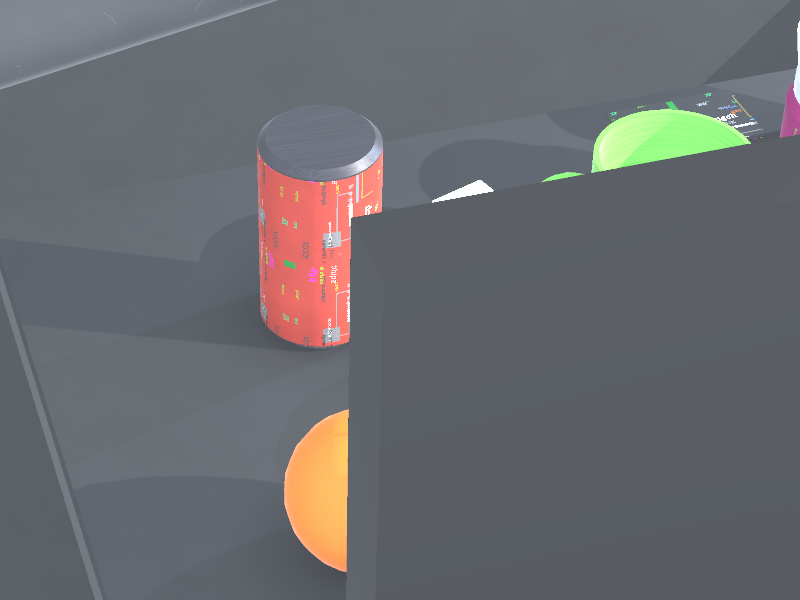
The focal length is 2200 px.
how far is it point x=393, y=101 to the can at x=312, y=217
approximately 0.600 m
Find the distance between the can at x=312, y=217 and the camera.
approximately 1.145 m
Can you tell how much farther the camera is from point x=427, y=98 than from point x=82, y=20?
approximately 1.035 m
Along the viewing direction, how far away is point x=454, y=262?
approximately 0.411 m
Estimate the distance that separates point x=427, y=98 and point x=454, y=262.
approximately 1.339 m
I'm trying to figure out if point x=7, y=516 or point x=322, y=448 is closer to the camera. Which?
point x=322, y=448
Please identify which of point x=271, y=303 and point x=393, y=101 is nearest the camera.
point x=271, y=303
What distance is there between point x=322, y=448 and point x=7, y=516?
approximately 0.890 m
